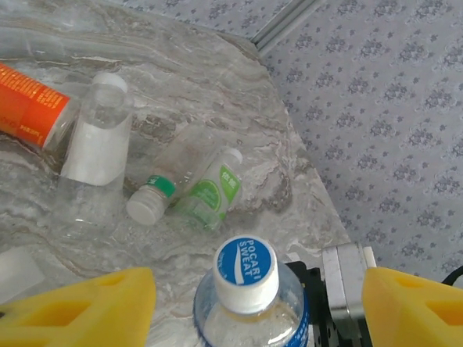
Operator: When shrinking the frame from the right edge only, which survives the crop longest, the blue-labelled bottle at (251, 311) or the stubby orange-labelled bottle at (37, 114)?
Robot: the stubby orange-labelled bottle
Operator: Would the stubby orange-labelled bottle at (37, 114) have to move leftward in the picture to reach its centre?
Robot: no
